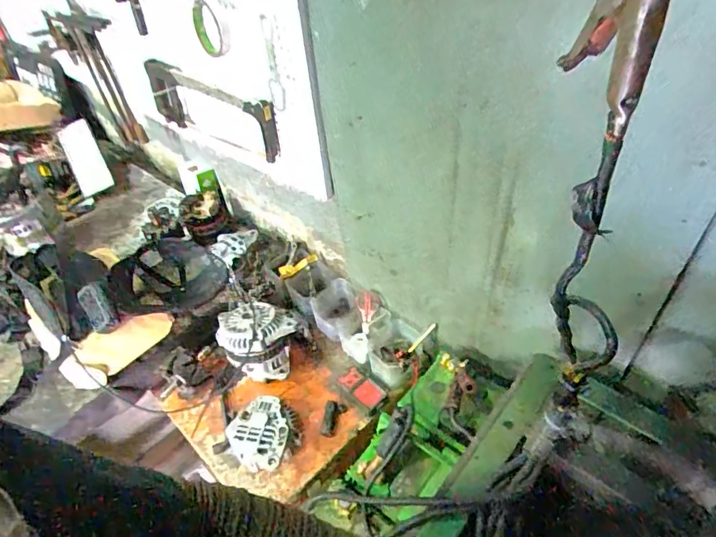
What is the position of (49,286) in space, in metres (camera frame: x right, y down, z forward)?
(-0.697, 0.040, 1.090)

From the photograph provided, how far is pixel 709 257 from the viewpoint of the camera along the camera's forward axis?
0.556m

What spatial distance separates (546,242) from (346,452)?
22.39 inches

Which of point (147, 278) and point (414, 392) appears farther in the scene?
point (147, 278)

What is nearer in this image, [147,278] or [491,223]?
[491,223]

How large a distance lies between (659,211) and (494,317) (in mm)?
356

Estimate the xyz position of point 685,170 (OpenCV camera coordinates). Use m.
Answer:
(0.336, -0.100, 0.494)

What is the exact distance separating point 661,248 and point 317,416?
0.705 metres

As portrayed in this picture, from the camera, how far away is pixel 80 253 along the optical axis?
1.169m

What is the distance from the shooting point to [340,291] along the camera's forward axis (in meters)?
1.134

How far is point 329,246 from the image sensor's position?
1.163 m

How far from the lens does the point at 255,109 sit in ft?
2.945

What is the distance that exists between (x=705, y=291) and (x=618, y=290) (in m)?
0.095

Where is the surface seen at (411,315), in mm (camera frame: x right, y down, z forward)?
(115, 100, 1031)

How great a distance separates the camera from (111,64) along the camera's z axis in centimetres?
113.9

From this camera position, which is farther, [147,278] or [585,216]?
[147,278]

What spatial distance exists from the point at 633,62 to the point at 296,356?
963 mm

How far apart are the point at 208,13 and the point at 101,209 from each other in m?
0.924

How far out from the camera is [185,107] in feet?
3.533

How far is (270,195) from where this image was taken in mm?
1172

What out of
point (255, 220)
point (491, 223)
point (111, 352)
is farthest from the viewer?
point (255, 220)

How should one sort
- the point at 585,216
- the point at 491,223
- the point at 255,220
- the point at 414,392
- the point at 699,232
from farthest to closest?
the point at 255,220
the point at 414,392
the point at 491,223
the point at 699,232
the point at 585,216

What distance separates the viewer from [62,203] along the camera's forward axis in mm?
1445
